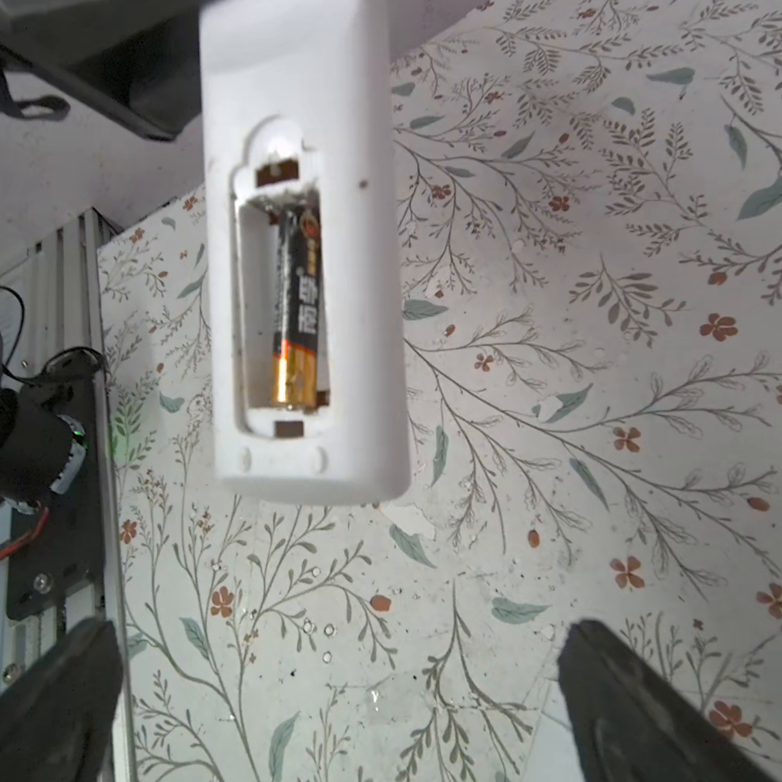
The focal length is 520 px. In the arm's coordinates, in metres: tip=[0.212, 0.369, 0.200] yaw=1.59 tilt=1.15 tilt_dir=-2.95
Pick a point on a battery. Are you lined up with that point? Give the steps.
Battery: at (298, 246)
Going straight down, the gripper lands at: (483, 719)
Offset right in the picture ≈ 0.001 m
Offset up in the picture ≈ 0.072 m
Picture right, in the arm's axes = (cos(yaw), sin(yaw)) = (cos(1.59), sin(1.59)) = (-0.019, 1.000)
Picture up, in the arm's axes = (-sin(yaw), cos(yaw)) = (-1.000, -0.019)
Move = offset right · picture right + offset up · picture up = 0.001 · (-0.019, 1.000) + 0.072 · (-1.000, -0.019) = (-0.072, 0.000) m
New position = tip + move = (0.212, 0.369) + (-0.072, 0.000) = (0.140, 0.369) m
Length of the move = √((-0.072)² + 0.000²) = 0.072 m
Lined up (within 0.02 m)? 0.072 ≥ 0.02, so no
